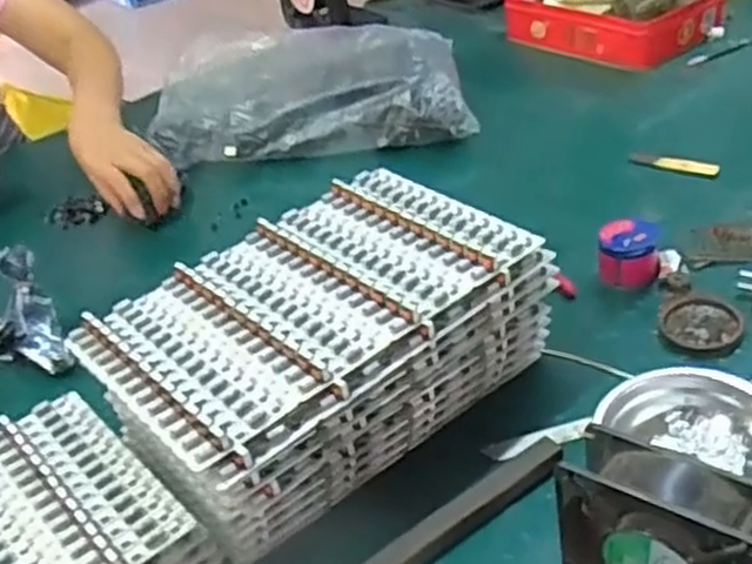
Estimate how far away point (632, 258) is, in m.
0.747
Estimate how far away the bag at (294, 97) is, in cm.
104.1
